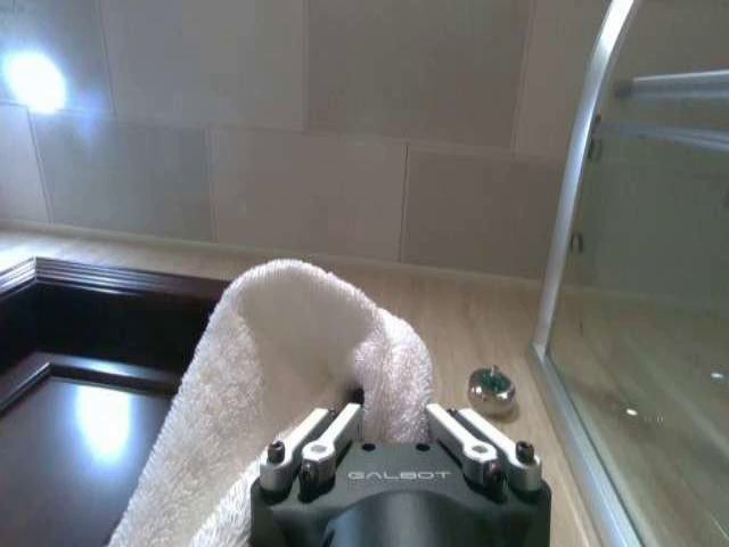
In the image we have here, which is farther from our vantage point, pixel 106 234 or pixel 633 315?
pixel 106 234

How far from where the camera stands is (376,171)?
1088 mm

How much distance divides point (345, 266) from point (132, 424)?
2.059 feet

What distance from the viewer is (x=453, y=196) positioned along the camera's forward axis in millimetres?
1081

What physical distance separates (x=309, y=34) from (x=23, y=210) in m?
1.101

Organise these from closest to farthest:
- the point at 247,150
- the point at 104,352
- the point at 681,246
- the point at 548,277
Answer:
1. the point at 681,246
2. the point at 548,277
3. the point at 104,352
4. the point at 247,150

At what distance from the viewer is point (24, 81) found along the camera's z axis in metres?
1.142

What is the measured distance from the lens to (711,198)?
1.376ft

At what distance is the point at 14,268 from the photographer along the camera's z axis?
0.970m

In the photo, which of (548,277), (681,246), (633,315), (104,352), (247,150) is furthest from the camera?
(247,150)

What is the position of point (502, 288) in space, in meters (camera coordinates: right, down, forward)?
(0.396, 0.022, 1.106)

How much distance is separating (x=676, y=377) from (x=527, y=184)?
0.647 meters

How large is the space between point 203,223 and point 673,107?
1173 mm

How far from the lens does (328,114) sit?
1061 mm

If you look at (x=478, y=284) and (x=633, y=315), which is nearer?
(x=633, y=315)

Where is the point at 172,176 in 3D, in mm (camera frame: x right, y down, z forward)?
(-623, -243, 1158)

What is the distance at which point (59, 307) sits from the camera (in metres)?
0.955

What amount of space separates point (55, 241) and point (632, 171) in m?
1.558

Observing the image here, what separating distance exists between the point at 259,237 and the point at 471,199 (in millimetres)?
661

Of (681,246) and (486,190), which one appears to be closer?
(681,246)

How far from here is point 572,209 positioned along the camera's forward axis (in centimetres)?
71.5

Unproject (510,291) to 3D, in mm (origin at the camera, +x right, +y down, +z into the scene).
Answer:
(418, 27, 1100)

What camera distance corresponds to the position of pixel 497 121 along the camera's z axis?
1.016m
